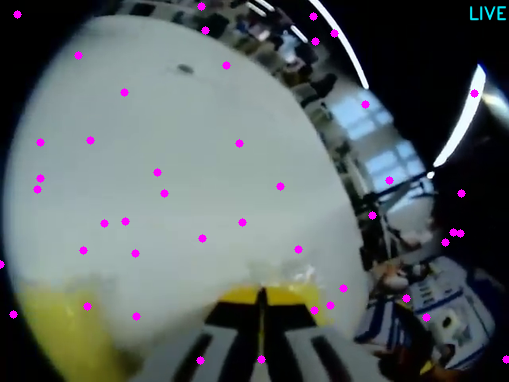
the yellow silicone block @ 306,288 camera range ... 15.0 cm
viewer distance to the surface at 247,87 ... 37.2 cm
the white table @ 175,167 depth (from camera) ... 14.2 cm
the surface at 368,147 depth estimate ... 344.6 cm
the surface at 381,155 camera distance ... 325.7 cm
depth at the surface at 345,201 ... 59.0 cm
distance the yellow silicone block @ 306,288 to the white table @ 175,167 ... 17.6 cm
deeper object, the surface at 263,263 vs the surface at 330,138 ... the surface at 330,138
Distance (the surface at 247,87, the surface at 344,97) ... 494.7 cm
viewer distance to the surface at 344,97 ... 363.0 cm
